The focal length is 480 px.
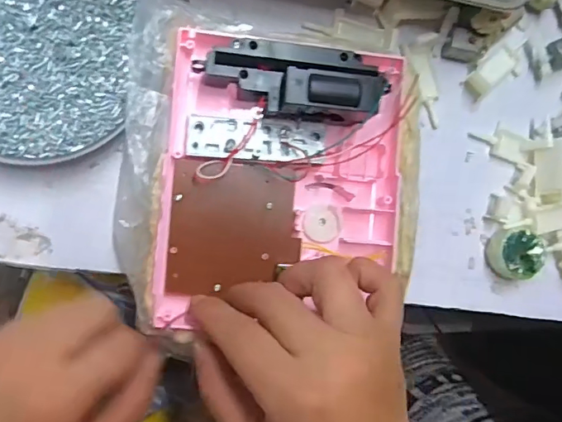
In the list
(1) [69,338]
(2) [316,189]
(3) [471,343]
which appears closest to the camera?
(1) [69,338]

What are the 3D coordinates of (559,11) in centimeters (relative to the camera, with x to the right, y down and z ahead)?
(19.3, -13.8, 34.5)

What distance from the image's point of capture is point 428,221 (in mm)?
337

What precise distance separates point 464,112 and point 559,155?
6.6cm

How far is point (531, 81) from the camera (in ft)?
1.143

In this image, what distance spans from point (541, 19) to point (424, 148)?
0.126 meters

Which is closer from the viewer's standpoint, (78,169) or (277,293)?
(277,293)

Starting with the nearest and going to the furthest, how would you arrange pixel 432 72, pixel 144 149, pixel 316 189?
pixel 144 149, pixel 316 189, pixel 432 72

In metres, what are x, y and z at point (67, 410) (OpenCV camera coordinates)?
(-0.097, 0.090, 0.210)

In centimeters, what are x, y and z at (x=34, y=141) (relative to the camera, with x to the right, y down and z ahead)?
(-13.9, -3.9, 26.2)

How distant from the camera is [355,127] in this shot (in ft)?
0.916

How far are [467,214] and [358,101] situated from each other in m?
0.139

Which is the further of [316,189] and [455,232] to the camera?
[455,232]

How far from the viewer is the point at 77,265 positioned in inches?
10.98

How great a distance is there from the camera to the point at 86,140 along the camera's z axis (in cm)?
26.8

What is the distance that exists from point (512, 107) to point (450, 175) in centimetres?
6.8

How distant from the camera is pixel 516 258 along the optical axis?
32.4 centimetres

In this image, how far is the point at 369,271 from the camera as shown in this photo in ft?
0.792

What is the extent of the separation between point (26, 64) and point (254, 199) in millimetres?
150

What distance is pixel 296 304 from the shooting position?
0.224m

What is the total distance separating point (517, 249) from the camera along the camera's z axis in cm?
32.4

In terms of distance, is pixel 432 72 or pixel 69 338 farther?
pixel 432 72

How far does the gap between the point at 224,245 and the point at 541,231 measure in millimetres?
216
